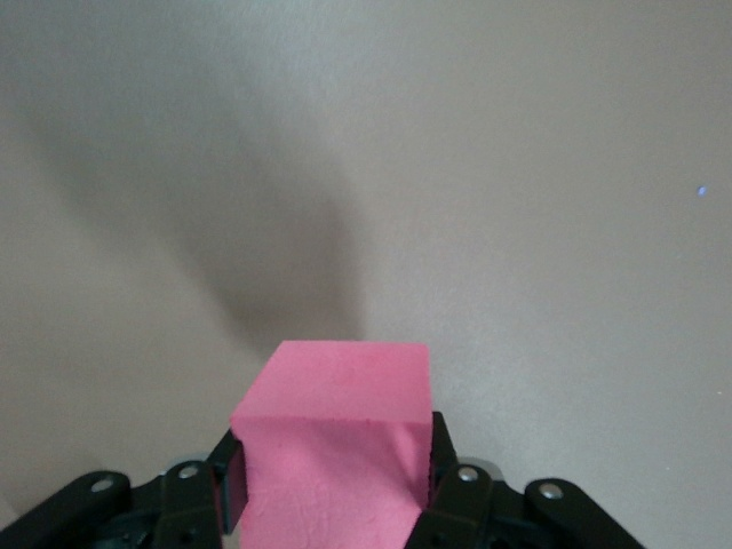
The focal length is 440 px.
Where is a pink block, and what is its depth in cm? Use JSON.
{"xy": [332, 423], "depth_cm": 12.4}
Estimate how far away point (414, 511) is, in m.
0.127
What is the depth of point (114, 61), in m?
0.229
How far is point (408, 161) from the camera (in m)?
0.245
